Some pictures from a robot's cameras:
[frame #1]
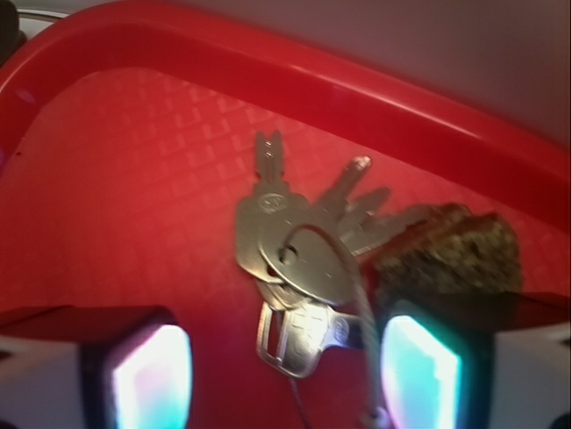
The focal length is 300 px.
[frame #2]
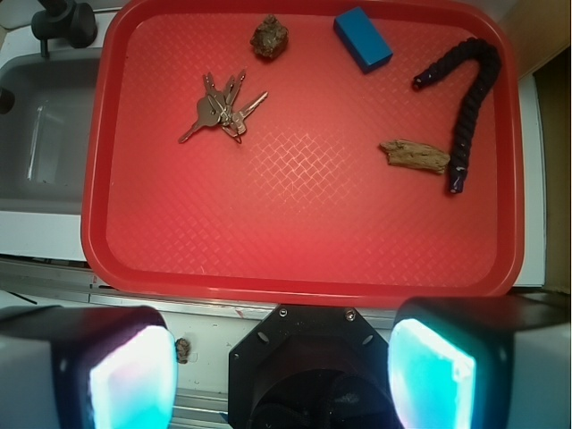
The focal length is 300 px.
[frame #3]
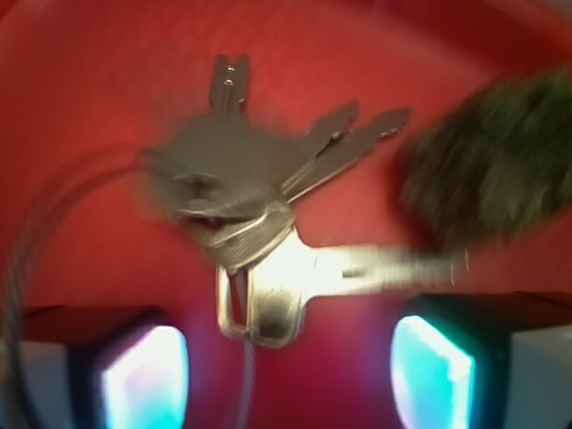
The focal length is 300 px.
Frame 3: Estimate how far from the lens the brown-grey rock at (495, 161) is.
5.4 cm from the camera.
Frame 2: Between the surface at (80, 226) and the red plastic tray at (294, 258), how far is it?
Somewhere around 21.8 cm.
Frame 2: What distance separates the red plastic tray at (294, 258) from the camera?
About 27.6 cm from the camera.
